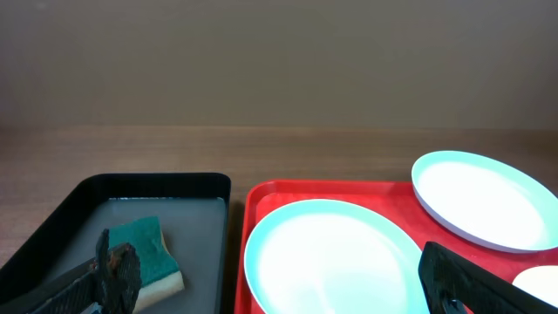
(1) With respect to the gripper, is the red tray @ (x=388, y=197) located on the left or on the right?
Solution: Right
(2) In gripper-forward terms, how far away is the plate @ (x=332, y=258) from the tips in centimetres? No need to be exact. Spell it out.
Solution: Sixteen centimetres
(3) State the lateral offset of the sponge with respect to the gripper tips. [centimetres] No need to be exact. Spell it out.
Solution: Fourteen centimetres left
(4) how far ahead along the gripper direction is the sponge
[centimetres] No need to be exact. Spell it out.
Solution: Fifteen centimetres
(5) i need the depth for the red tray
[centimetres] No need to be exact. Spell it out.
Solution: Forty-one centimetres
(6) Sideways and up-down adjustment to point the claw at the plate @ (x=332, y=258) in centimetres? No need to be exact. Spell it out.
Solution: Six centimetres right, then sixteen centimetres down
